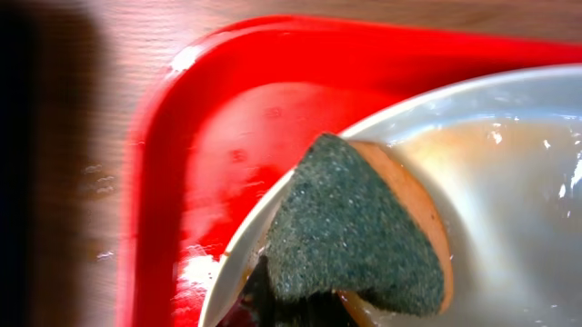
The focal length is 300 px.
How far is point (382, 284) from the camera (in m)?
0.081
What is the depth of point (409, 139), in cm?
9.2
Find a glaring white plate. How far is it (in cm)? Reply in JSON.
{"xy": [484, 135], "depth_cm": 9.0}
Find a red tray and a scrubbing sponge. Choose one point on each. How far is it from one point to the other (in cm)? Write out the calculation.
Red tray: at (284, 77), depth ≈ 9.4 cm
Scrubbing sponge: at (348, 241), depth ≈ 7.9 cm
Difference across the image ≈ 5.1 cm
Depth difference = 9.4 - 7.9 = 1.5 cm
Straight-line distance = √(difference across the image² + depth difference²) = √(5.1² + 1.5²) = 5.3 cm
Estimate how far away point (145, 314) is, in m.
0.111
